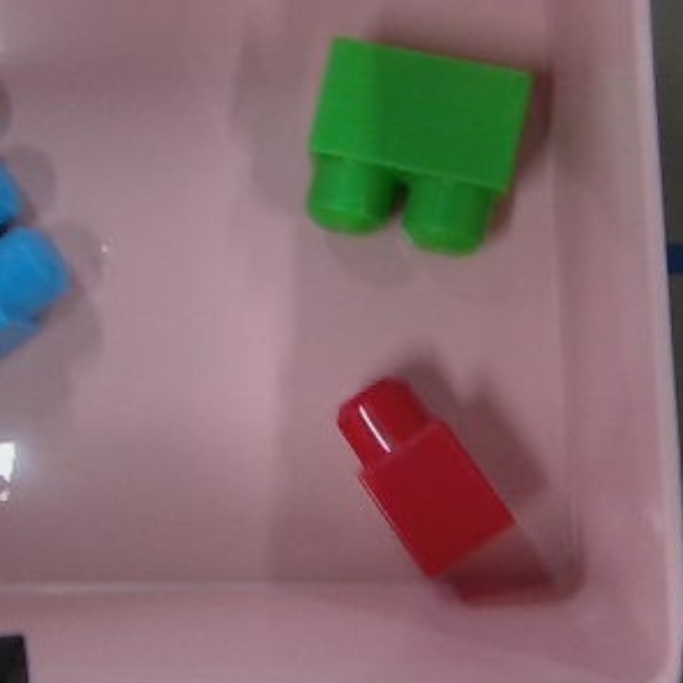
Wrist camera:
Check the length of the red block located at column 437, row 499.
Roughly 5.8 centimetres.
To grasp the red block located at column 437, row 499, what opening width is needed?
Roughly 3.0 centimetres.
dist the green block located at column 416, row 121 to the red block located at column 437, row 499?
Roughly 11.5 centimetres.
